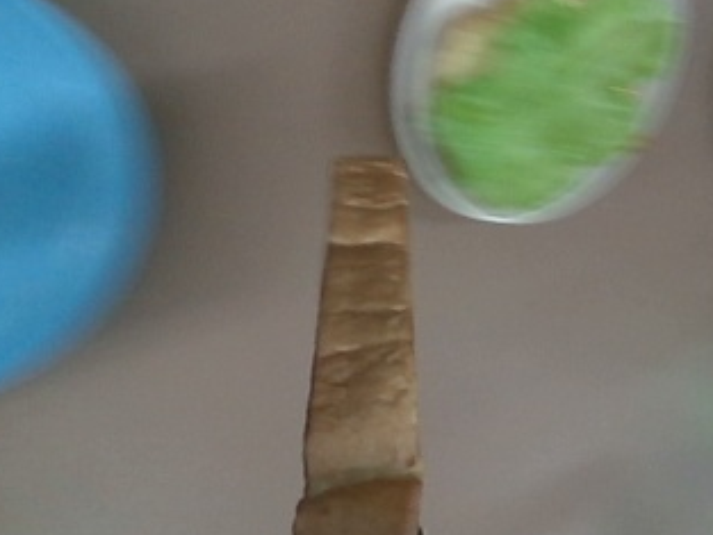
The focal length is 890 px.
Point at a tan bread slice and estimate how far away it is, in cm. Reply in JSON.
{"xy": [356, 522], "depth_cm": 13.3}
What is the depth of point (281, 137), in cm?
46.2
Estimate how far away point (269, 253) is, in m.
0.49
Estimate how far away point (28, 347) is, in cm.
41.3
